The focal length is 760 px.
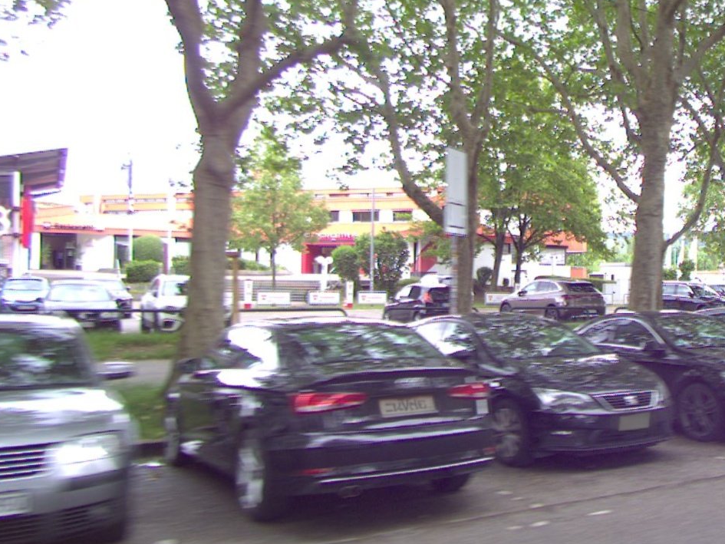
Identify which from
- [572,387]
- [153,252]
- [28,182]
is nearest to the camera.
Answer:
[572,387]

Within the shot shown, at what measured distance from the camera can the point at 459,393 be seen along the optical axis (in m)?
5.35

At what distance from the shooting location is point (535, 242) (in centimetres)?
4899

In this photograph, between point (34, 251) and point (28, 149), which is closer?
point (28, 149)

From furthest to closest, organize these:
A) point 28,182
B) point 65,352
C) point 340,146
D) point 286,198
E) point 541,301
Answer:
point 28,182 > point 286,198 > point 340,146 > point 541,301 > point 65,352

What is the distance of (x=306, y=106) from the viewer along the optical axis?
2368 cm

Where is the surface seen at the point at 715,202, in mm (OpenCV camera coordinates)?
(25867, -4929, 52196)

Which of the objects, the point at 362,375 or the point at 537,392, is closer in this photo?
the point at 362,375

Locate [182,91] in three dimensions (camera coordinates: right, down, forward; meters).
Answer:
(-2.25, -2.22, 10.29)

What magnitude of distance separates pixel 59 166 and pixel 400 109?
74.6 feet

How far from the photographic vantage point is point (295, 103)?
23895 millimetres

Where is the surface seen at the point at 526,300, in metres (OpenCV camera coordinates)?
(5.13, 0.86, 23.15)

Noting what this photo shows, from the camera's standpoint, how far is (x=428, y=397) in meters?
5.19

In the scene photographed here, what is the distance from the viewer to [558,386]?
21.7ft

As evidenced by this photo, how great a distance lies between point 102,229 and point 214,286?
1991 inches

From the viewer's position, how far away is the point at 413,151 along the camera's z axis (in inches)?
1076

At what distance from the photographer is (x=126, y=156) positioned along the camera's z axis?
149ft

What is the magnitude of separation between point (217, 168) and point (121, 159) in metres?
38.0

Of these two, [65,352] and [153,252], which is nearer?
[65,352]

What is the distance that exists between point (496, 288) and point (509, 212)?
935 centimetres

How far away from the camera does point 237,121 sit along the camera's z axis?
34.9 feet

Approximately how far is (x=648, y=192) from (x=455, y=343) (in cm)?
847

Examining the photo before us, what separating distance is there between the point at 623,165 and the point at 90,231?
132ft
